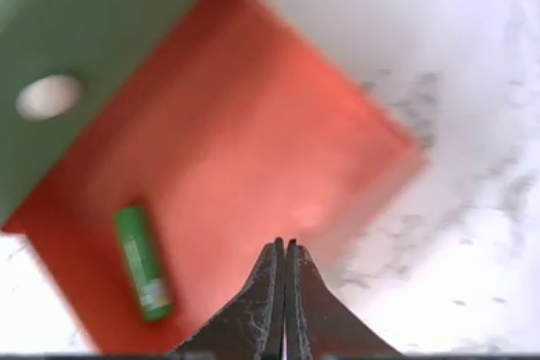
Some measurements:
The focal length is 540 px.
Could you estimate how far the white knob seen at 51,96 is from the camera in cm? Roughly is fine. Just the number.
23

Along its longest axis, how long is the white knob seen at 51,96 in cm? Roughly is fine. Just the number.
3

